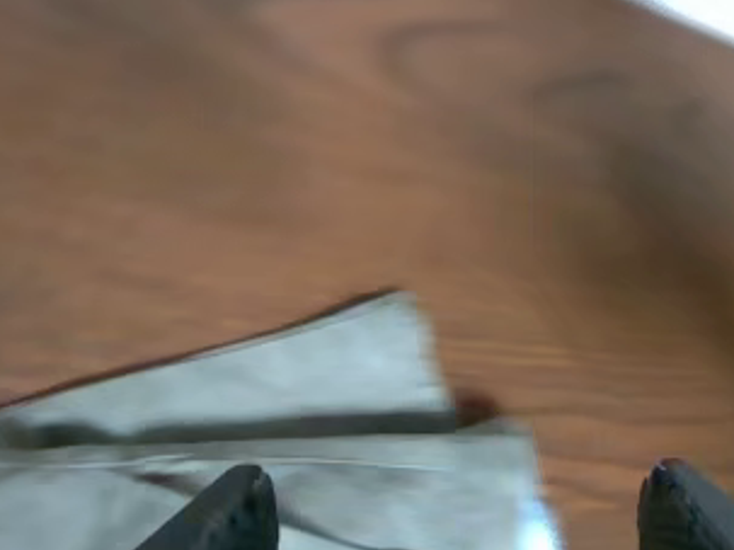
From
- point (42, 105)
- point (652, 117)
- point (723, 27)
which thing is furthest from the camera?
point (723, 27)

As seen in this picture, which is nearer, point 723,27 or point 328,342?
point 328,342

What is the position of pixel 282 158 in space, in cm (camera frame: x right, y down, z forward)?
(-4.1, -5.8, 39.7)

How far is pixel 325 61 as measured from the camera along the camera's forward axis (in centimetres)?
41.9

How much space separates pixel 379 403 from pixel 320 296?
0.198 ft

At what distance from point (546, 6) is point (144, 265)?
31.7 cm

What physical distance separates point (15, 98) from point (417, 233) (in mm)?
200

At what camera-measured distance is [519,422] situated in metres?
0.435

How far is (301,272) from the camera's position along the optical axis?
39.1cm

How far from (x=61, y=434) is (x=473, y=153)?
0.259m

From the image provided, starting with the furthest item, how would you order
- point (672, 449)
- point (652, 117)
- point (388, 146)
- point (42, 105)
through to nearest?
point (652, 117)
point (672, 449)
point (388, 146)
point (42, 105)

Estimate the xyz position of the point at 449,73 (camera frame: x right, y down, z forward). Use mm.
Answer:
(49, -119, 457)

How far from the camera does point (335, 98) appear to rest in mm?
418

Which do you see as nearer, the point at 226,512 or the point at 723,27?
the point at 226,512

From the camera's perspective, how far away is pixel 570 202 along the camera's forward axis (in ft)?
1.595

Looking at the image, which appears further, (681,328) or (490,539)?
(681,328)

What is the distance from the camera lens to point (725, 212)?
56.1 centimetres

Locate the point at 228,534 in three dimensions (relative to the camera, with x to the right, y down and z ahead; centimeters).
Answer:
(-1.3, 2.5, 8.1)

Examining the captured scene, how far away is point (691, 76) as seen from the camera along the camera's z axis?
0.573 meters

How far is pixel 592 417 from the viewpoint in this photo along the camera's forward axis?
1.515ft

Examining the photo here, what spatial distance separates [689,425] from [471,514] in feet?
0.603

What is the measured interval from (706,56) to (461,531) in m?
0.418

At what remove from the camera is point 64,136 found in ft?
1.148
